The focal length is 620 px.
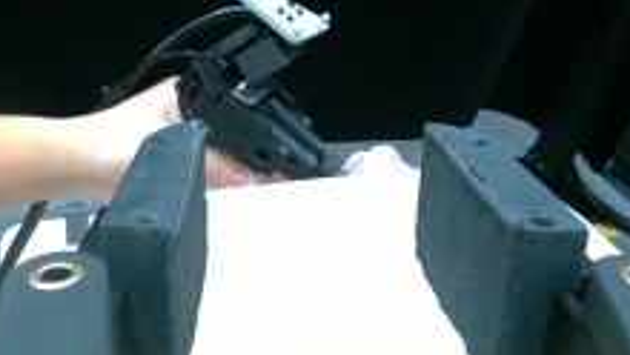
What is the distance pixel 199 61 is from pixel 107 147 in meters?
0.08

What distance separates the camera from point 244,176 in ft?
1.27

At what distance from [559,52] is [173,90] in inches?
62.18

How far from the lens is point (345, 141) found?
1678mm

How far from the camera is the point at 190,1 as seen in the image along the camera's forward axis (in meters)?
1.23

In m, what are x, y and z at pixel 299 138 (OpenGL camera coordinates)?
(-0.011, 0.025, -0.393)

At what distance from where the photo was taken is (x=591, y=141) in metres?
1.84

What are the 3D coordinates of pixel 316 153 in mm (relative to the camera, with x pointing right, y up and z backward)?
(0, 16, -395)

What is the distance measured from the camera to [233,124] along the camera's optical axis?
1.188 ft

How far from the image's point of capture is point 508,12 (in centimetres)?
162.3

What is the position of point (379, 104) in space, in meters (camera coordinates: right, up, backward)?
(0.166, 0.194, -1.649)

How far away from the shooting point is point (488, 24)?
162.0 centimetres

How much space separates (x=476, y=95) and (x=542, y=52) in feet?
0.71

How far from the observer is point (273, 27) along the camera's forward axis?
350mm

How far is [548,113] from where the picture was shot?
1779 mm

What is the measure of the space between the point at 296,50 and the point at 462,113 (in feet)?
4.96

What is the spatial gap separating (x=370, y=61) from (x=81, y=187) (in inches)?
47.98
